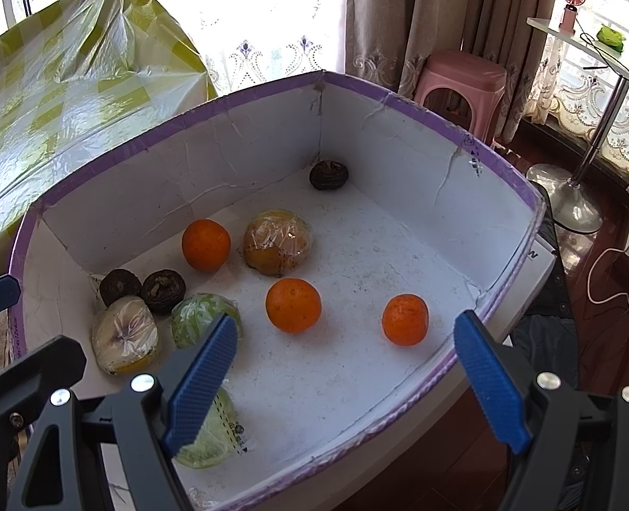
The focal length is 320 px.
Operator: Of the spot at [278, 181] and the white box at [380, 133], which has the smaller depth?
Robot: white box at [380, 133]
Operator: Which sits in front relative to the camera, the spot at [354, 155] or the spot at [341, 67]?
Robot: spot at [354, 155]
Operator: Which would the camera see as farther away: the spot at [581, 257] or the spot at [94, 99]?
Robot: spot at [581, 257]
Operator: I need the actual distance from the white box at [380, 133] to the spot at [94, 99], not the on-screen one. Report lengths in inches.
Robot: 13.4
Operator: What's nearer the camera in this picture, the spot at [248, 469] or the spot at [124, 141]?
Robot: spot at [248, 469]
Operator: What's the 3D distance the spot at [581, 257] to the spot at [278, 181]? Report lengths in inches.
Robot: 47.5
